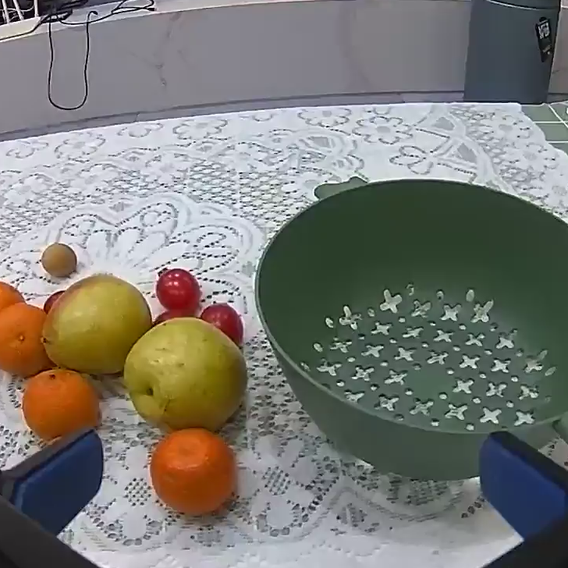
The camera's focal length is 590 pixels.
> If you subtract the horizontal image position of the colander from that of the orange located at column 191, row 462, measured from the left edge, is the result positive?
no
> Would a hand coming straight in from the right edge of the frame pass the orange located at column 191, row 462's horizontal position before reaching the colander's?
no
